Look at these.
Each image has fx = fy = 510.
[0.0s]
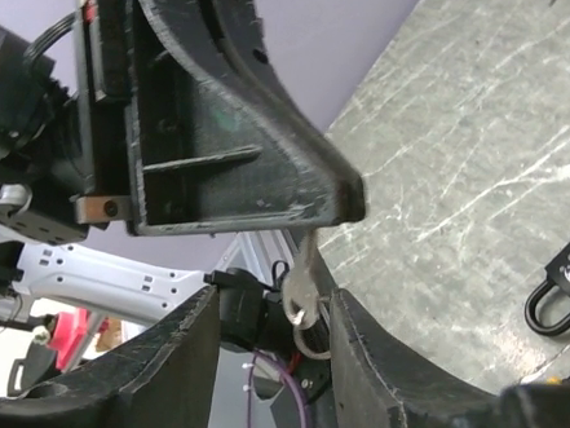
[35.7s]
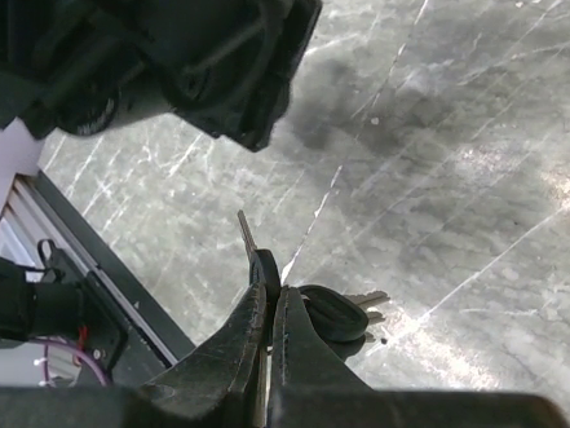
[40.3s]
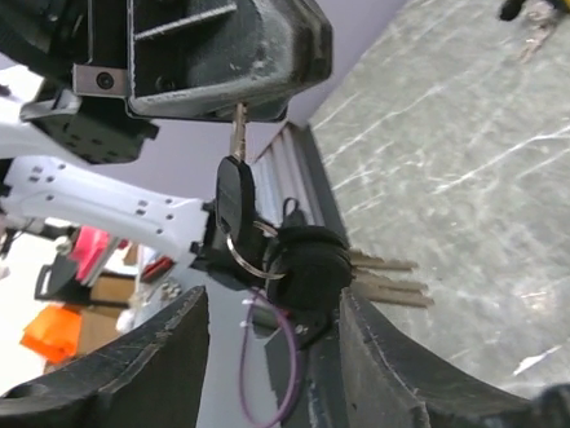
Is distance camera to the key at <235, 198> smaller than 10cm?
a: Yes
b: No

b: No

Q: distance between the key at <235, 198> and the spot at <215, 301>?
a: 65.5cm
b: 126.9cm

a: 65.5cm

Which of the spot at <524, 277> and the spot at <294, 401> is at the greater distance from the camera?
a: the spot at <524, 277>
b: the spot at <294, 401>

b: the spot at <294, 401>

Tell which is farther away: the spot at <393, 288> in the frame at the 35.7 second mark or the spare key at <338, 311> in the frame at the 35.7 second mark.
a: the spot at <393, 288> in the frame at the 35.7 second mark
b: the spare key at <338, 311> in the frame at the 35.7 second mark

a: the spot at <393, 288> in the frame at the 35.7 second mark

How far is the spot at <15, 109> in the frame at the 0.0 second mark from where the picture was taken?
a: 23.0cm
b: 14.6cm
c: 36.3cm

a: 23.0cm

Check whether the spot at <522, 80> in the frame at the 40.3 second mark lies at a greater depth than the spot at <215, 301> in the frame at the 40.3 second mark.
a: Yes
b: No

b: No

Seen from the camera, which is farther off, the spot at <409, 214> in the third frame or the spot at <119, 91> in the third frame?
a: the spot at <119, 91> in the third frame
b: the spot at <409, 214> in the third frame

b: the spot at <409, 214> in the third frame

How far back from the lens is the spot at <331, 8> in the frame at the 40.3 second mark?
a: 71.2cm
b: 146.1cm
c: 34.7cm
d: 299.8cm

a: 71.2cm

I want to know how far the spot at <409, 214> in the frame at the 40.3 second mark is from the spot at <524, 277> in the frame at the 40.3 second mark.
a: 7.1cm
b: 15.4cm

b: 15.4cm

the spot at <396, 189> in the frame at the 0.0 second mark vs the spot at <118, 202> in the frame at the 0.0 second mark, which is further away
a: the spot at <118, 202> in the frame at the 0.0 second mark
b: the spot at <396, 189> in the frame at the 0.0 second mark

b: the spot at <396, 189> in the frame at the 0.0 second mark

